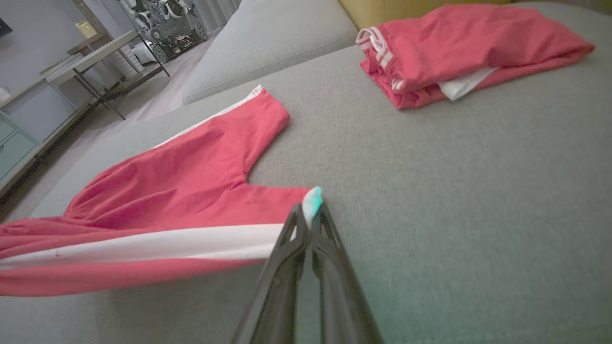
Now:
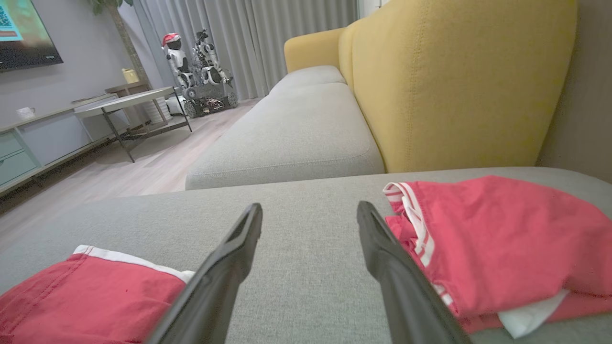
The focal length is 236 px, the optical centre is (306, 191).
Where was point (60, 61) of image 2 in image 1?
[9, 30]
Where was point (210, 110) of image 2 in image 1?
[181, 49]
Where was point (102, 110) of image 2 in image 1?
[74, 71]
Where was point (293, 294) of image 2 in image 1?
[293, 124]
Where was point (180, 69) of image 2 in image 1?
[135, 10]
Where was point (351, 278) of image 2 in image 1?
[335, 104]
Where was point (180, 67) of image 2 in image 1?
[134, 6]
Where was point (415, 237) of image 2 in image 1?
[381, 62]
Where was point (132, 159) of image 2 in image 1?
[122, 117]
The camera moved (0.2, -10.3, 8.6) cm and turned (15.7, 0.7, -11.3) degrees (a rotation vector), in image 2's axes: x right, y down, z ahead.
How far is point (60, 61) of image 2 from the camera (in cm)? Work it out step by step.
In image 1: (9, 30)
Lens distortion: too large to triangulate
Estimated depth: about 208.3 cm
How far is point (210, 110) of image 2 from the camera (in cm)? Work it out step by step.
In image 1: (181, 49)
Lens distortion: small
Corrected for the turn = (181, 49) rotated by (-15.7, -0.7, 11.3) degrees = (214, 107)
Disparity in x = 214 - 210 = 4 px, too small to triangulate
Estimated depth: about 311.2 cm
